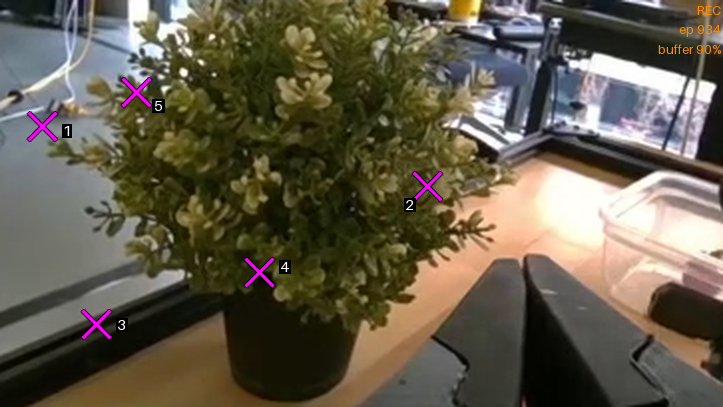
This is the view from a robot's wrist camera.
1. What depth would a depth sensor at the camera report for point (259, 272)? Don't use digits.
twenty-seven centimetres
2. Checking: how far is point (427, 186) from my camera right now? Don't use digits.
twenty-seven centimetres
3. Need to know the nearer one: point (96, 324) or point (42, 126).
point (96, 324)
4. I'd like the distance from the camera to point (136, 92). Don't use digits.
twenty-eight centimetres
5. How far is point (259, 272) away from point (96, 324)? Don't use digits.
fourteen centimetres
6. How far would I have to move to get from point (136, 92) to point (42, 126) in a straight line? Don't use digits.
three hundred forty-one centimetres
